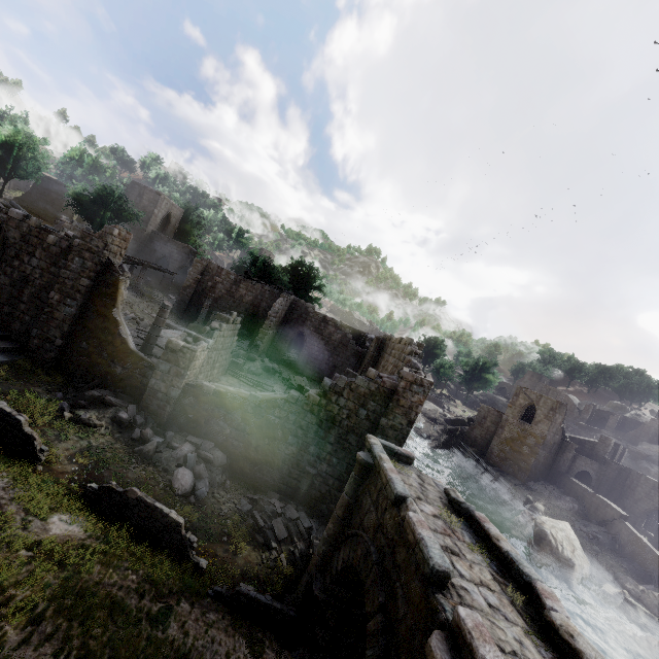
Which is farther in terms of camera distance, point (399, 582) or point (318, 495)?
point (318, 495)

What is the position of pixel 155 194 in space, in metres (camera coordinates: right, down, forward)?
(-21.11, -16.48, 40.09)

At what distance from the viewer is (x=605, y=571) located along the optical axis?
92.8 ft

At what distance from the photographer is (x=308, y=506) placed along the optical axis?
14.4 meters

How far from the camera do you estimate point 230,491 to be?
13.2 m

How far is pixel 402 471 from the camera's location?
947 cm

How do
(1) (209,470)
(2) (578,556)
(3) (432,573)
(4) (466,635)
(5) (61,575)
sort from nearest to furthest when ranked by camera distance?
(4) (466,635), (3) (432,573), (5) (61,575), (1) (209,470), (2) (578,556)

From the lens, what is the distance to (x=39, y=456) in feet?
31.1

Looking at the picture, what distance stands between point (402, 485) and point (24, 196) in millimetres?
54883

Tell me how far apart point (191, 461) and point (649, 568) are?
130 ft

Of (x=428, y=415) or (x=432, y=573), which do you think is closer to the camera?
(x=432, y=573)

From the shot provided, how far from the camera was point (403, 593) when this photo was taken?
552 cm

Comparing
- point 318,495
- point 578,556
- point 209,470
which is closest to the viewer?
point 209,470

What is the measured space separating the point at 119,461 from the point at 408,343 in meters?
12.9

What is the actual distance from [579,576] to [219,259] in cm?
7572

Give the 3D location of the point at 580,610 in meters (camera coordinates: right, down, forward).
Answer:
(17.97, 20.10, 23.61)

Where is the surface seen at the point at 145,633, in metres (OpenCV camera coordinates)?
(-3.94, 6.52, 7.06)

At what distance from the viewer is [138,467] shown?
1167 cm

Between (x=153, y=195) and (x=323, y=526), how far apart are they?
1644 inches

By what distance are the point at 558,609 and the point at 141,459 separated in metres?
12.5

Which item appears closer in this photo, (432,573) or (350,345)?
(432,573)

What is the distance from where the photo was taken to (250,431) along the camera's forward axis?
567 inches

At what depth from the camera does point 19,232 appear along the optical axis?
48.1 ft
